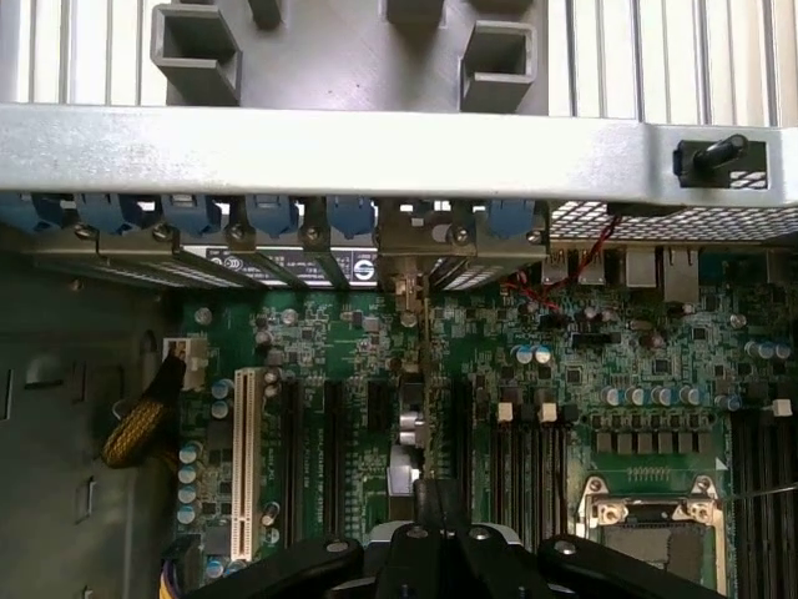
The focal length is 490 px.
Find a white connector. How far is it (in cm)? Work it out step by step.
Pixel: (247, 408)
Edge pixels: (244, 559), (249, 368)
Apparent span = sqrt((249 - 244)**2 + (559 - 368)**2) = 191 px
True span ~ 8.6 cm
Depth = focal length * true span / apparent span = 490 * 8.6 / 191 = 22.1 cm
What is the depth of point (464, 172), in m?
0.093
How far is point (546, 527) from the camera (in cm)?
23.7
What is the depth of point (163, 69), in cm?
22.7
